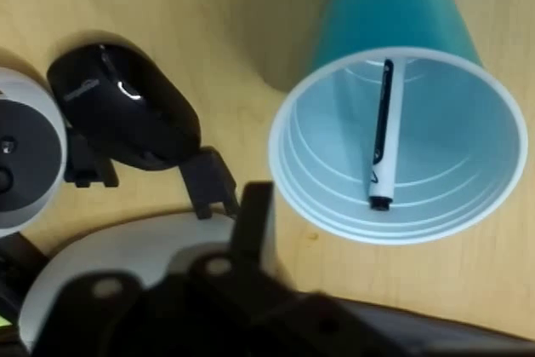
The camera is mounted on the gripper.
Q: If the image were flipped so that left becomes right, which side of the black mouse would the light-teal cup be on, right or left? Answer in JSON.
A: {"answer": "left"}
Q: If the light-teal cup and the black mouse exchange spots in this image, where does the black mouse sit relative to the light-teal cup, left or right? Answer in JSON.
A: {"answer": "right"}
Q: If a level laser beam moves downward across the image from its top, which of the black mouse or the light-teal cup does it cross first? Answer in JSON.
A: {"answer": "the light-teal cup"}
